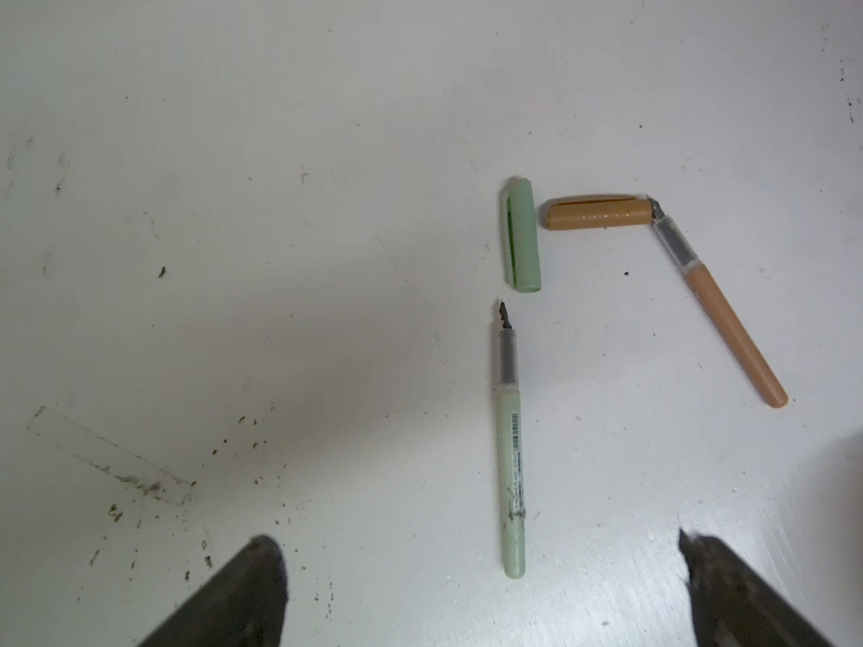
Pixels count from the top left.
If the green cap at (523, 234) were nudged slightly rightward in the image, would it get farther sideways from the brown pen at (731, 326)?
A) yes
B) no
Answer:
B) no
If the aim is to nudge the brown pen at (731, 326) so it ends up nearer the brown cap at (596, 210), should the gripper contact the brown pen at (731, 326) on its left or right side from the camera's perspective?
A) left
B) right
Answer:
B) right
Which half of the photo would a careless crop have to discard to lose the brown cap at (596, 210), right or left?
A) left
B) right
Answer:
B) right
